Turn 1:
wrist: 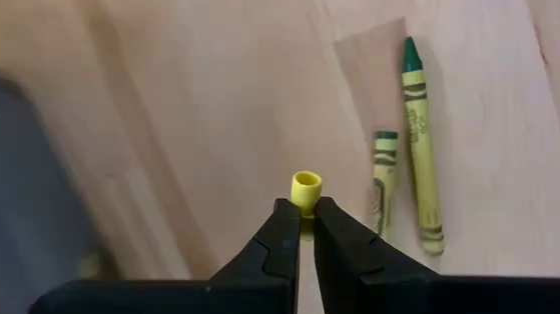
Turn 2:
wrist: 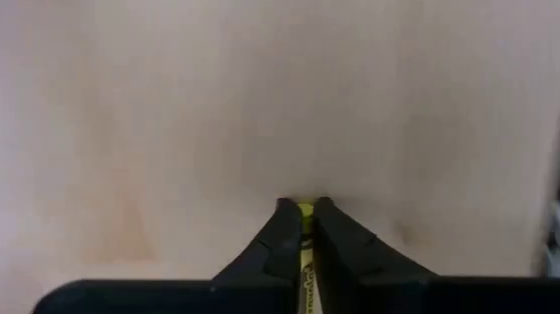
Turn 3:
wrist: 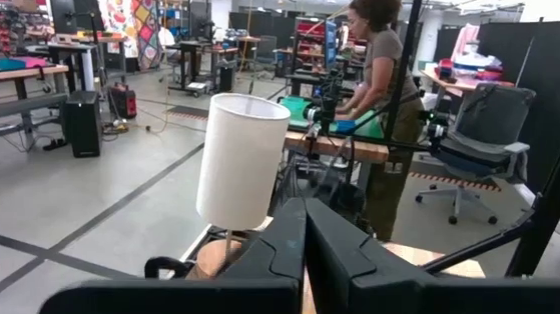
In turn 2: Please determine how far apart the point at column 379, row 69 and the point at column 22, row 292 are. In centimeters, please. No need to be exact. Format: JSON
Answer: {"result_cm": 15}
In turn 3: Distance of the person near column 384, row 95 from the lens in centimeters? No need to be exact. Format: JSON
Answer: {"result_cm": 182}
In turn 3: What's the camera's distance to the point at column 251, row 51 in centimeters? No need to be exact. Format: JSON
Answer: {"result_cm": 585}
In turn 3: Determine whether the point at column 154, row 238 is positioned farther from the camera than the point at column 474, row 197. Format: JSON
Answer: {"result": false}
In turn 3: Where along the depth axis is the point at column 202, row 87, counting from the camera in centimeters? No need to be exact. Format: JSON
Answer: {"result_cm": 615}
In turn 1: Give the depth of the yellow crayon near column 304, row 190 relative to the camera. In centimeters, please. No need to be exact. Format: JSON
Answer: {"result_cm": 10}
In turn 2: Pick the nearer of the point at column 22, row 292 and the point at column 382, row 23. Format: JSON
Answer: {"result": "point at column 382, row 23"}
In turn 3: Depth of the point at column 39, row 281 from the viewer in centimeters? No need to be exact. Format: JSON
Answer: {"result_cm": 178}
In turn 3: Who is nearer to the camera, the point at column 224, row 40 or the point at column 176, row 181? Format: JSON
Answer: {"result": "point at column 176, row 181"}
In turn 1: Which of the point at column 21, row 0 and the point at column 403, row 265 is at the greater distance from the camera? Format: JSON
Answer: {"result": "point at column 21, row 0"}
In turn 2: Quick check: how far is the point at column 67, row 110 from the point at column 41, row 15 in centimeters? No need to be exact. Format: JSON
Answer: {"result_cm": 3}
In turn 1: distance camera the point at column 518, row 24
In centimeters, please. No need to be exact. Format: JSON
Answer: {"result_cm": 14}
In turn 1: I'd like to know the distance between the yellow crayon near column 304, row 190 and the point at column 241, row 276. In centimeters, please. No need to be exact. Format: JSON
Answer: {"result_cm": 4}
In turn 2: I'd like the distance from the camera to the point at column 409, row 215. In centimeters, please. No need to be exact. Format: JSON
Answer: {"result_cm": 11}
